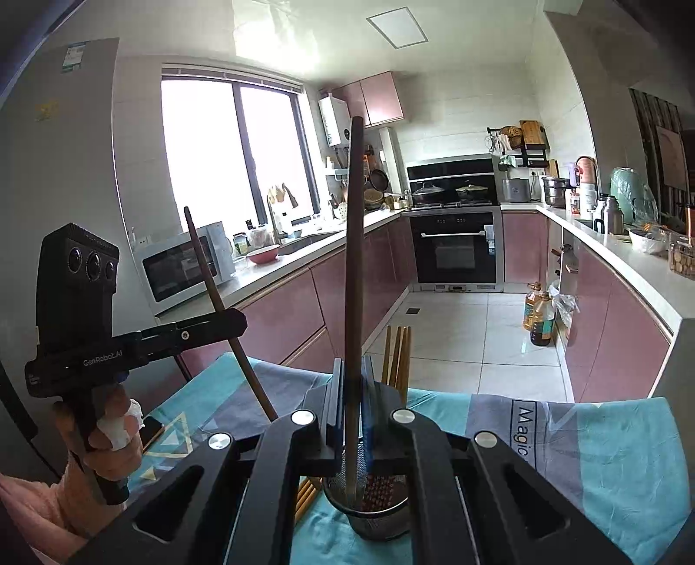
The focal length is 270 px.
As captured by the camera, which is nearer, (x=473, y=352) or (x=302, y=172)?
(x=473, y=352)

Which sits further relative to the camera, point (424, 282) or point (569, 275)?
point (424, 282)

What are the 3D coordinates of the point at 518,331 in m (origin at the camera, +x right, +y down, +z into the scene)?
(1.183, 0.214, 1.599)

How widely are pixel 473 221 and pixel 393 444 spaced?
2319 mm

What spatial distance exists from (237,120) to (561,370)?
2700 millimetres

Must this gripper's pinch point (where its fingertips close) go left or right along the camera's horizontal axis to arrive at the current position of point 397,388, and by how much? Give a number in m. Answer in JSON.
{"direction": "right", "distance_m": 0.041}

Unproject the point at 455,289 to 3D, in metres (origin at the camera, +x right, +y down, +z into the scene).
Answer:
(0.986, -0.108, 2.373)

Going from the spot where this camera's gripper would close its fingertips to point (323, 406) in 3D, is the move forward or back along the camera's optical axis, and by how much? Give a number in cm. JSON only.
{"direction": "back", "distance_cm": 4.1}

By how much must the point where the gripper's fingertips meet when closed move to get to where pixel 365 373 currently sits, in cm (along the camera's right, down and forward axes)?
(0.5, -0.7, -2.2)

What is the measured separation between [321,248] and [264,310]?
0.470 metres

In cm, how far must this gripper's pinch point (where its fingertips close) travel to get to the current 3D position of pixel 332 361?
132.6

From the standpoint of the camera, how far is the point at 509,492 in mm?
46

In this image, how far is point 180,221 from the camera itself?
3.846 ft

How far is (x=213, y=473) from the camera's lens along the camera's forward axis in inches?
2.08

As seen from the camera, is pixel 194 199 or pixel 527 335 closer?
pixel 194 199

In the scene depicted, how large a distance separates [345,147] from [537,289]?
2163mm

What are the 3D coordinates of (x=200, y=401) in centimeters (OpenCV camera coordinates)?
(-30.9, 20.7, 46.1)

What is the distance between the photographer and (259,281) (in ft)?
3.194

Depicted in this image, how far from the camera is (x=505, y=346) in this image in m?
1.509

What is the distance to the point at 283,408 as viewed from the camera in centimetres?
41.8

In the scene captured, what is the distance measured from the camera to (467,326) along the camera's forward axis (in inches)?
72.17

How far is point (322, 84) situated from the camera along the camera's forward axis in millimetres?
2026

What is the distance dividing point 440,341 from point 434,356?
0.173 meters

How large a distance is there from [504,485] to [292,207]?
163.1 centimetres

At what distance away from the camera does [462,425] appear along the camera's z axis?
307 mm

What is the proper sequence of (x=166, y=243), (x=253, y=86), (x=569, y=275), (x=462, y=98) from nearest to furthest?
1. (x=166, y=243)
2. (x=569, y=275)
3. (x=253, y=86)
4. (x=462, y=98)

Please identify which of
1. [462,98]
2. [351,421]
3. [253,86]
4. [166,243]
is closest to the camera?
[351,421]
